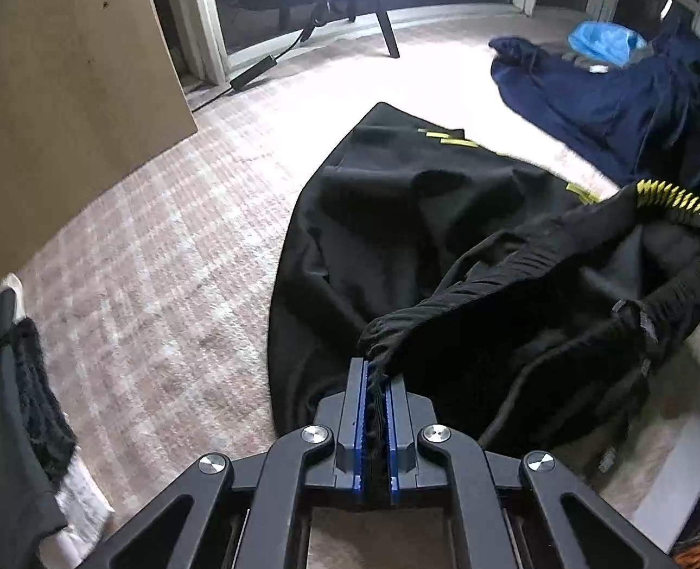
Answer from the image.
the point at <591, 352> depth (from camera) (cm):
14.4
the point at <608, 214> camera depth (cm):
19.1
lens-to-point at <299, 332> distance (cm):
19.7
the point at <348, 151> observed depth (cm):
29.0
